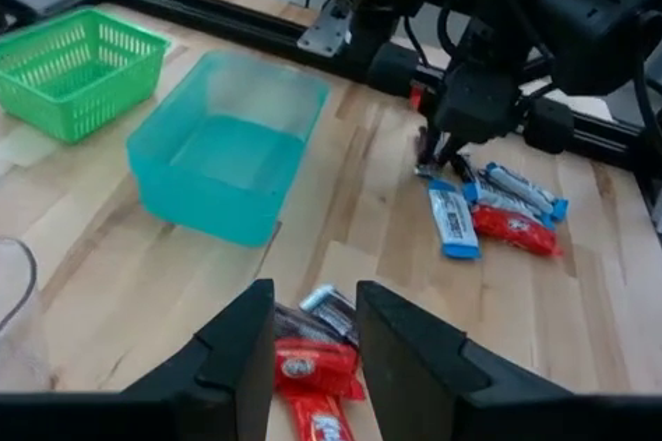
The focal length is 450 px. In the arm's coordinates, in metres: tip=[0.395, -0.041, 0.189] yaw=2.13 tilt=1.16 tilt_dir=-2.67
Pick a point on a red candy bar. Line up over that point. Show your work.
Red candy bar: at (326, 440)
Spot straight below the gripper: below the image
Gap right in the image ~ 0.052 m
Gap up in the image ~ 0.032 m
Image right, in the arm's axes = (cos(yaw), sin(yaw)) = (cos(2.13), sin(2.13)) = (-0.531, 0.848)
Image up, in the arm's axes = (-sin(yaw), cos(yaw)) = (-0.848, -0.531)
Move = gap right * image right + gap up * image up = 0.052 * (-0.531, 0.848) + 0.032 * (-0.848, -0.531) = (-0.055, 0.027) m
Target = tip + move = (0.395, -0.041) + (-0.055, 0.027) = (0.340, -0.014) m
Length of the move = sqrt((-0.055)**2 + 0.027**2) = 0.061 m
Lined up before the move (within 0.02 m)? 0.061 >= 0.02, so no
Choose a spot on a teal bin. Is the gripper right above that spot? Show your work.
Teal bin: at (218, 144)
Spot straight below the gripper: below the image
Gap right in the image ~ -0.034 m
Gap up in the image ~ 0.309 m
Image right, in the arm's axes = (cos(yaw), sin(yaw)) = (cos(2.13), sin(2.13)) = (-0.531, 0.848)
Image up, in the arm's axes = (-sin(yaw), cos(yaw)) = (-0.848, -0.531)
Move = gap right * image right + gap up * image up = -0.034 * (-0.531, 0.848) + 0.309 * (-0.848, -0.531) = (-0.244, -0.193) m
Target = tip + move = (0.395, -0.041) + (-0.244, -0.193) = (0.151, -0.234) m
Length of the move = sqrt((-0.244)**2 + (-0.193)**2) = 0.311 m
Lined up (within 0.02 m)? 0.311 >= 0.02, so no
